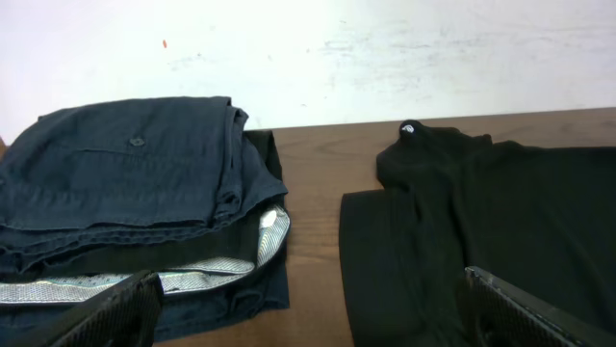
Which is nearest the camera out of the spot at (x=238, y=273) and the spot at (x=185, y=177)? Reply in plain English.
Looks like the spot at (x=238, y=273).
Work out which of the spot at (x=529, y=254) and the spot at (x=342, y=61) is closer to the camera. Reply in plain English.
The spot at (x=529, y=254), it seems.
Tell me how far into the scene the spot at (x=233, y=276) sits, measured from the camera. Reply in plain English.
9.6 in, roughly.
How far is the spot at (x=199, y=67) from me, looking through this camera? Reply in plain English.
The camera is 21.1 in from the spot at (x=199, y=67).
